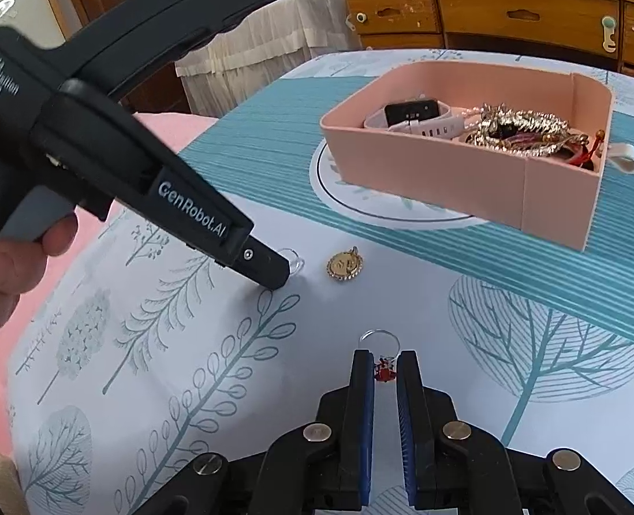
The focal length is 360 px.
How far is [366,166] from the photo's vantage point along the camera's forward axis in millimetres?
219

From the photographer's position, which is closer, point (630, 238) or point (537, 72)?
point (630, 238)

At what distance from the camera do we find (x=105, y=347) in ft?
0.76

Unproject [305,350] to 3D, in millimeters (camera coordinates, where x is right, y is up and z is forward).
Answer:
(-6, -45, 167)

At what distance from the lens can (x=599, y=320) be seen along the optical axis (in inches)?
4.61

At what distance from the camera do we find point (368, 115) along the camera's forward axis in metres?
0.26

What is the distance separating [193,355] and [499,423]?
162 millimetres

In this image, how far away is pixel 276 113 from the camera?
15.68 inches

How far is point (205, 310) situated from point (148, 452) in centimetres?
9.3

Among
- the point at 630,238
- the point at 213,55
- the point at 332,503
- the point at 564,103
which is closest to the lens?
the point at 332,503

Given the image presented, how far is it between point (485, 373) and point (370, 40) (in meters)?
1.19

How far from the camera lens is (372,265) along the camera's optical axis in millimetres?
188

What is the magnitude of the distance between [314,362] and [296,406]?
0.075ft

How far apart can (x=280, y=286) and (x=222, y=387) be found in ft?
0.21

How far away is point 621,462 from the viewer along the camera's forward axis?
7.7 centimetres

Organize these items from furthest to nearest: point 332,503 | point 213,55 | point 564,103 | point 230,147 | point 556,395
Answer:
point 213,55 → point 230,147 → point 564,103 → point 556,395 → point 332,503

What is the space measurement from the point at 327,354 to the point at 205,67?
203.0cm

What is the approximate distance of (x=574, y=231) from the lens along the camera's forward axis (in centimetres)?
13.8

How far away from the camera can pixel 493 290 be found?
150 mm

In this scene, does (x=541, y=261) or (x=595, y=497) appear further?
(x=541, y=261)

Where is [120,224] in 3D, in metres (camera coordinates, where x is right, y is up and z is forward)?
(-0.228, 0.040, 0.363)

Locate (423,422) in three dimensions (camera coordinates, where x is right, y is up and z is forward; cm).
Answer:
(2.5, -4.1, 7.7)

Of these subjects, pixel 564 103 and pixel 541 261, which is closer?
pixel 541 261
